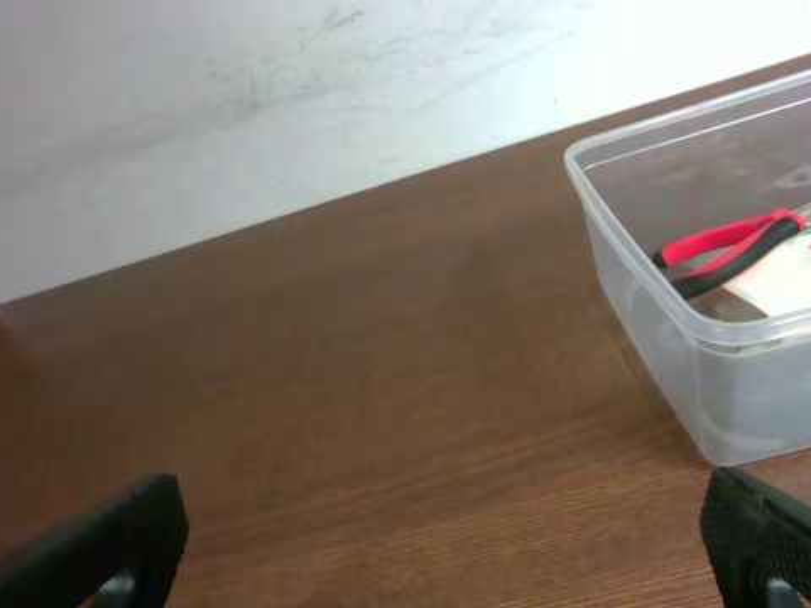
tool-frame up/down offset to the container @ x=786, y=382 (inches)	2 down
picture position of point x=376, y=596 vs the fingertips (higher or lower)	lower
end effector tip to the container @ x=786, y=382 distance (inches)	7
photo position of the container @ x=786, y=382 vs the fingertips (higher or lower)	higher
